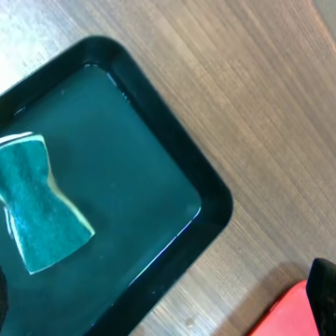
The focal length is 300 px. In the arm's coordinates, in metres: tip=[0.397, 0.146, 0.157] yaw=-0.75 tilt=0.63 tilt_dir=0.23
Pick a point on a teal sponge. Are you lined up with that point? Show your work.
Teal sponge: pixel (36, 215)
Where the gripper would land if it went straight down: (82, 221)
Error right in the picture: about -0.034 m
Error up in the picture: about 0.007 m
Picture right, in the arm's axes = (cos(yaw), sin(yaw)) = (cos(-0.75), sin(-0.75)) = (0.732, -0.682)
Picture up, in the arm's axes = (-sin(yaw), cos(yaw)) = (0.682, 0.732)
Move = error right * picture right + error up * picture up = -0.034 * (0.732, -0.682) + 0.007 * (0.682, 0.732) = (-0.020, 0.028) m
Goal = tip + move = (0.397, 0.146) + (-0.020, 0.028) = (0.377, 0.174) m
Distance to move = sqrt((-0.020)^2 + 0.028^2) = 0.034 m
Lined up (within 0.02 m)? 0.034 >= 0.02, so no
